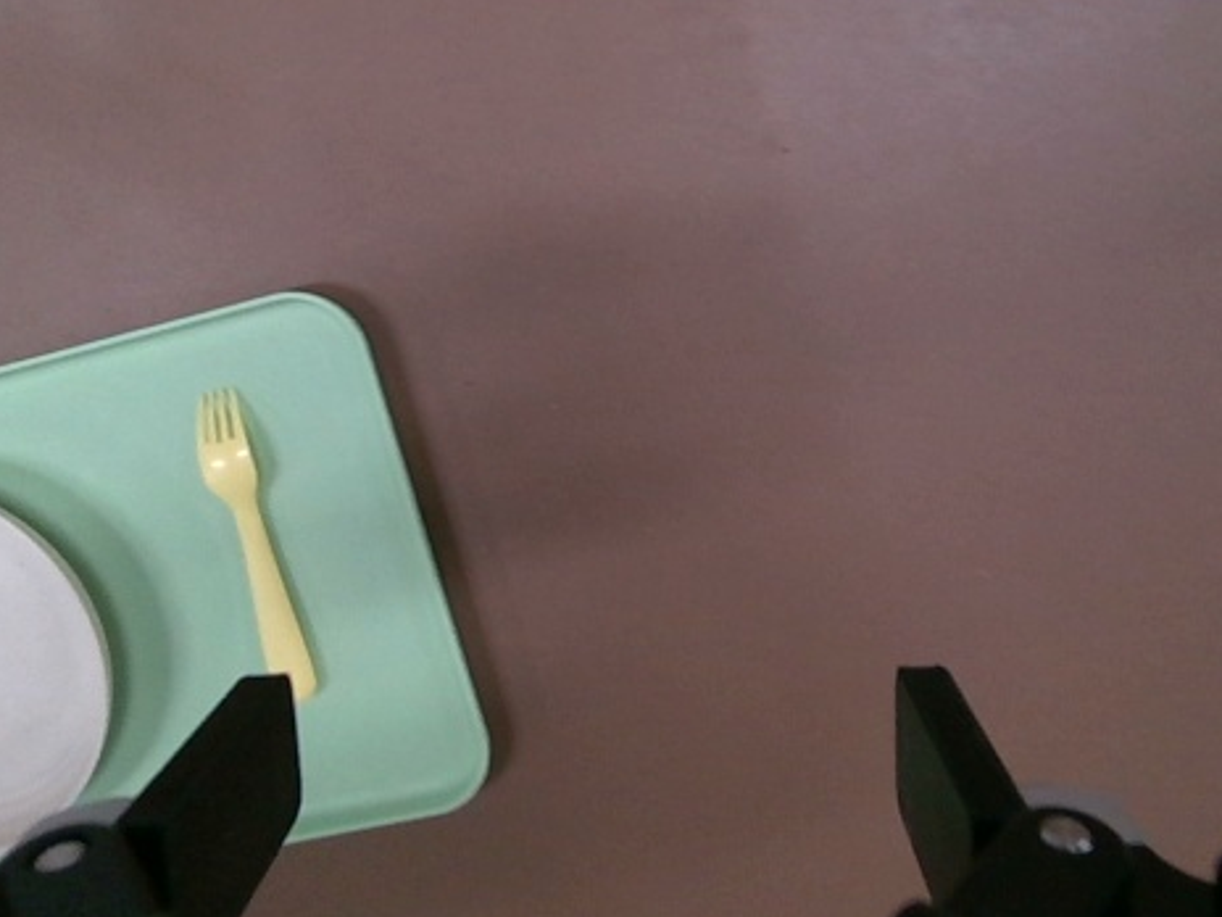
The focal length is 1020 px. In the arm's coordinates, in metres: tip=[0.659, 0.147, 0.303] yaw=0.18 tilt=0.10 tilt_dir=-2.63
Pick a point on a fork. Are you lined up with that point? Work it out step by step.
Fork: pixel (222, 438)
Going straight down, the gripper lands at: (698, 343)
Gap right in the image ≈ -0.227 m
Gap up in the image ≈ -0.044 m
Image right, in the arm's axes = (cos(yaw), sin(yaw)) = (cos(0.18), sin(0.18)) = (0.984, 0.179)
Image up, in the arm's axes = (-sin(yaw), cos(yaw)) = (-0.179, 0.984)
Move = gap right · image right + gap up · image up = -0.227 · (0.984, 0.179) + (-0.044) · (-0.179, 0.984) = (-0.215, -0.084) m
New position = tip + move = (0.659, 0.147) + (-0.215, -0.084) = (0.444, 0.063) m
Distance to move = √((-0.215)² + (-0.084)²) = 0.231 m
Lined up (within 0.02 m)? 0.231 ≥ 0.02, so no
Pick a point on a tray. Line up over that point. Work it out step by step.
Tray: pixel (75, 438)
Going straight down, the gripper lands at: (698, 343)
Gap right in the image ≈ -0.301 m
Gap up in the image ≈ -0.045 m
Image right, in the arm's axes = (cos(yaw), sin(yaw)) = (cos(0.18), sin(0.18)) = (0.984, 0.179)
Image up, in the arm's axes = (-sin(yaw), cos(yaw)) = (-0.179, 0.984)
Move = gap right · image right + gap up · image up = -0.301 · (0.984, 0.179) + (-0.045) · (-0.179, 0.984) = (-0.288, -0.098) m
New position = tip + move = (0.659, 0.147) + (-0.288, -0.098) = (0.371, 0.049) m
Distance to move = √((-0.288)² + (-0.098)²) = 0.304 m
Lined up to begin with (within 0.02 m)? 0.304 ≥ 0.02, so no
